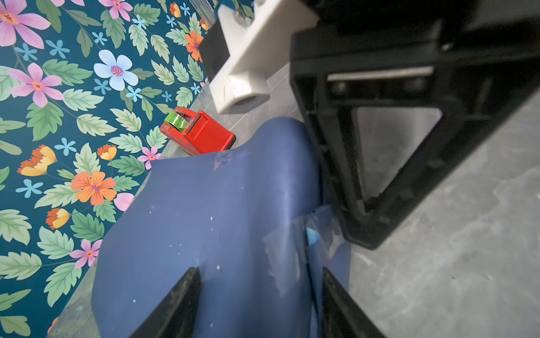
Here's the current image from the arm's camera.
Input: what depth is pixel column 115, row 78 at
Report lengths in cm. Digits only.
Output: 47.4
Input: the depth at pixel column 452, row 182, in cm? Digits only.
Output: 11.9
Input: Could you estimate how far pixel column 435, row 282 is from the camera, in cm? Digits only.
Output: 10.2
